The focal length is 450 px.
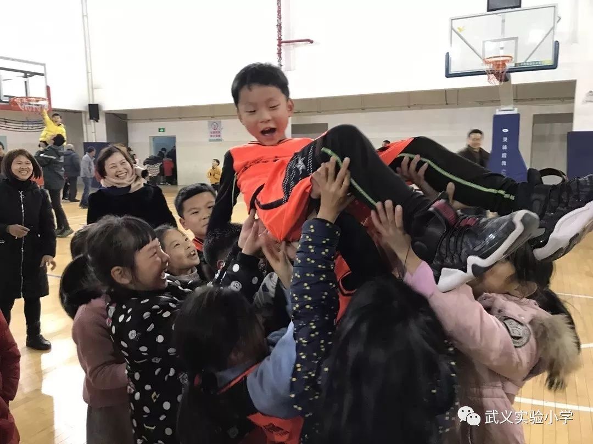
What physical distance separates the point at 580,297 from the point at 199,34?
9955mm

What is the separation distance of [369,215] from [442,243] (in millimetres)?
254

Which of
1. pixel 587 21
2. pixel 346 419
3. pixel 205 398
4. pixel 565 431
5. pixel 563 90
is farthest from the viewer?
pixel 563 90

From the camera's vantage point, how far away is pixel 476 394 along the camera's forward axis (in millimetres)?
992

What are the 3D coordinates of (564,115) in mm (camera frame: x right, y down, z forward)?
(5491, -2191, 9219)

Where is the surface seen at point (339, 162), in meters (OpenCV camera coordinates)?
(0.10, -0.14, 1.04)

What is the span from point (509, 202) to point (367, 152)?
365 millimetres

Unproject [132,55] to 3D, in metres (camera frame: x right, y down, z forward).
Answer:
(-4.34, -4.41, 11.89)

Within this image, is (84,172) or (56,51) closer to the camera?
(84,172)

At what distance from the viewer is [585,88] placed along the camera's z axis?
752 cm

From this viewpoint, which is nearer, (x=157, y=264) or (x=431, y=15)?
(x=157, y=264)

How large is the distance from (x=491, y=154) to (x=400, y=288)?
21.9ft

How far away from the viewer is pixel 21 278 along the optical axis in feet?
9.93

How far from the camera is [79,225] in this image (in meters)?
7.60

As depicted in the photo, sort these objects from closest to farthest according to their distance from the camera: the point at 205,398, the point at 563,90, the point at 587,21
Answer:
the point at 205,398 < the point at 587,21 < the point at 563,90

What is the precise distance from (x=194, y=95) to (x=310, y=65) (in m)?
3.24

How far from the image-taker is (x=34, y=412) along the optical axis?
97.1 inches

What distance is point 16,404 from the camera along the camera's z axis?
2531 millimetres

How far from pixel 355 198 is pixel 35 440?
7.11 ft

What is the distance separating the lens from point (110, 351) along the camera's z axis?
5.08 feet

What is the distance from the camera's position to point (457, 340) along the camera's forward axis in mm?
896

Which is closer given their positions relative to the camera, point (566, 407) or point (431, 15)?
point (566, 407)

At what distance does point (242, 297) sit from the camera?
1.07 meters
